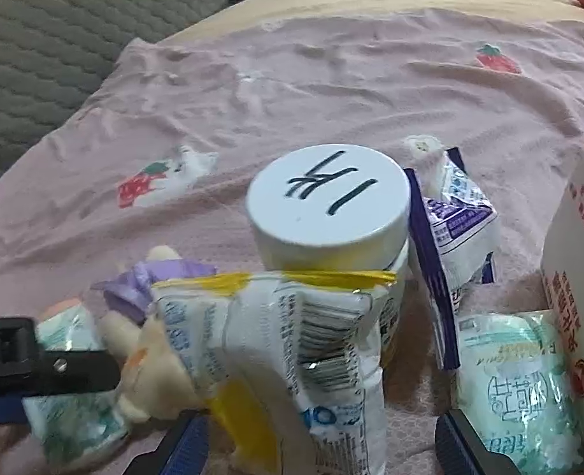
How far does the spot at pixel column 31, row 159 lie from the point of view of this shot? In inches, please. Just the number. 18.0
Seen from the camera, which is farther off, the spot at pixel column 72, row 113 or the spot at pixel column 463, row 234? spot at pixel column 72, row 113
Distance from the spot at pixel column 445, row 393 to the spot at pixel column 547, row 17? In inches, please. Just the number. 32.9
Which of the spot at pixel column 575, row 356 and the spot at pixel column 547, row 17 is the camera farther from? spot at pixel column 547, row 17
Estimate depth: the spot at pixel column 445, row 393. In inches, please. Just the number. 6.1
Could you estimate how far the spot at pixel column 548, row 314 is from the camera? In inches, please. Just the number. 5.8
